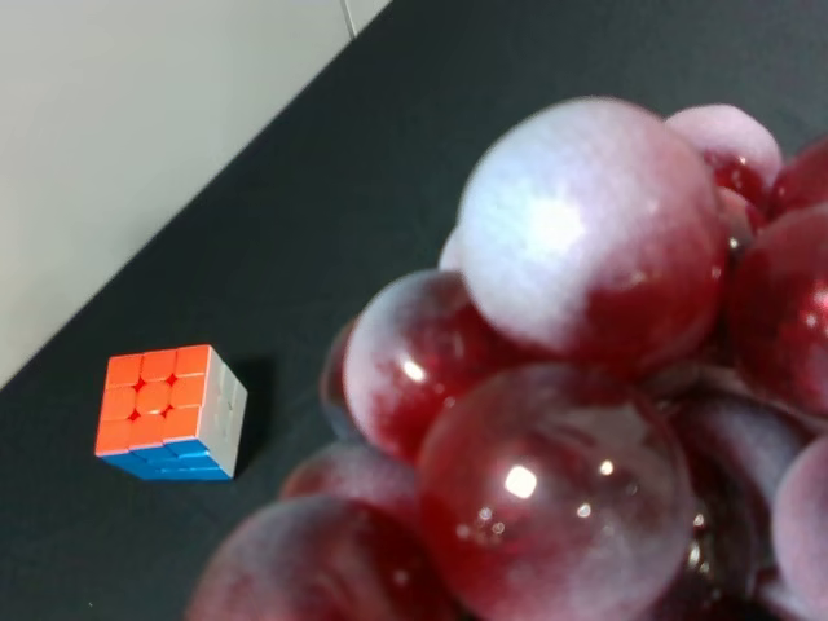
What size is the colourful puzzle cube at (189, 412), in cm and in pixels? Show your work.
True span ≈ 7.5 cm
Edge pixels: (101, 412), (243, 412)
Span in pixels = 243 − 101 = 142 px
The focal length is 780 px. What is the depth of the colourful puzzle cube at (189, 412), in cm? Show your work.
Depth = focal length × true span / span in pixels = 780 × 7.5 / 142 = 41.2 cm
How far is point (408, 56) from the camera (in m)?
0.601
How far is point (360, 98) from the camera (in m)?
0.586
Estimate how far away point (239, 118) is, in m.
0.577
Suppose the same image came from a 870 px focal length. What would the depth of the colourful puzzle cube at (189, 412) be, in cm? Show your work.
Depth = focal length × true span / span in pixels = 870 × 7.5 / 142 = 46.0 cm
